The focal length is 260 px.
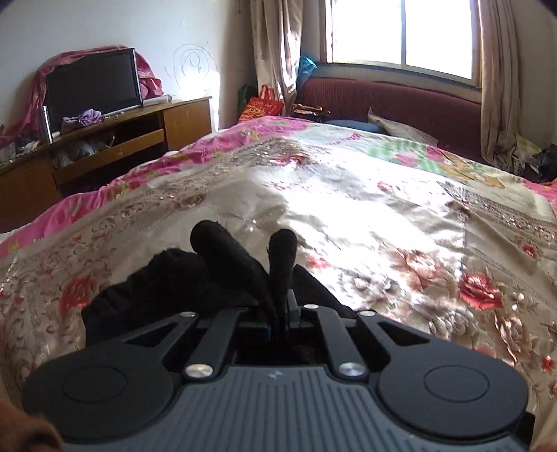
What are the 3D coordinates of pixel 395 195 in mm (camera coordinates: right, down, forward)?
(278, -94, 550)

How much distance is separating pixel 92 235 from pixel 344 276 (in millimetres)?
487

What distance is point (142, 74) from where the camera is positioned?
4.282 feet

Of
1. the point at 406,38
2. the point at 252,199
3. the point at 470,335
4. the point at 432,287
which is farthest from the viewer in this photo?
the point at 406,38

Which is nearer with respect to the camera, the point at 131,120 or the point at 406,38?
the point at 131,120

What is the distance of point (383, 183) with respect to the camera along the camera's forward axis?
0.605 meters

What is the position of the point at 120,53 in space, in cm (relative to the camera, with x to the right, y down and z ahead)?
(-93.6, -111.4, 108.1)

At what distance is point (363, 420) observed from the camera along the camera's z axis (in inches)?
1.56

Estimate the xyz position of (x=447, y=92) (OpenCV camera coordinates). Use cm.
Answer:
(140.0, -117.1, 152.6)

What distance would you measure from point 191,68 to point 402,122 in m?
1.723

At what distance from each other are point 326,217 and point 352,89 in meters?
1.894

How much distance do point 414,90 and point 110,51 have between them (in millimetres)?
2161

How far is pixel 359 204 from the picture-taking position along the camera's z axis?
510 millimetres

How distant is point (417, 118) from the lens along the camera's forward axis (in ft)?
5.433

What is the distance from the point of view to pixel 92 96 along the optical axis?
1030mm

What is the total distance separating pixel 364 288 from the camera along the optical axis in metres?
0.327

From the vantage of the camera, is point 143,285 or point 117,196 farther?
point 117,196

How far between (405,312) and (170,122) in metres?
1.379

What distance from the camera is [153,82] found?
138.0 centimetres

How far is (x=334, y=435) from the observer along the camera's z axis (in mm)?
36

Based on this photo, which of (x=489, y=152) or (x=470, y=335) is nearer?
(x=470, y=335)

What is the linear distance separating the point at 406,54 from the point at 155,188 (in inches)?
90.53

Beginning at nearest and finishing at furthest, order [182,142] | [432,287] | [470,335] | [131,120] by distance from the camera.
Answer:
[470,335] → [432,287] → [131,120] → [182,142]
